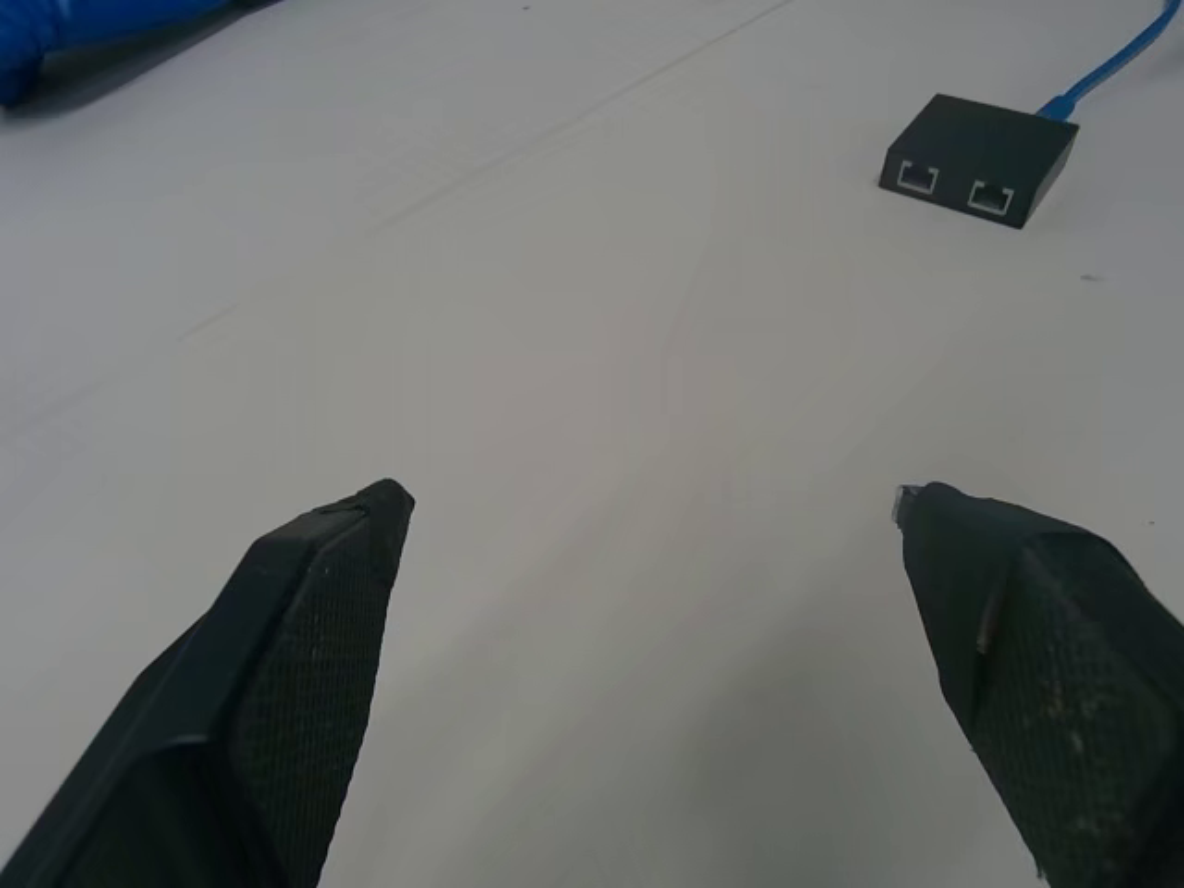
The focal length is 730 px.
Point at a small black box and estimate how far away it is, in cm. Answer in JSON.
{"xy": [975, 158], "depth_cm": 26.8}
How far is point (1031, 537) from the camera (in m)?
0.072
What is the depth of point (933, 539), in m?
0.090
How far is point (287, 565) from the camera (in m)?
0.071
